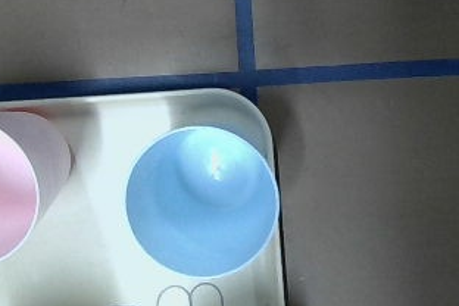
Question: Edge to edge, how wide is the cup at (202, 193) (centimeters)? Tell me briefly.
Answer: Approximately 7.7 cm.

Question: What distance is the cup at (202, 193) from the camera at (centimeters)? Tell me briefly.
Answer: It's roughly 41.6 cm from the lens.

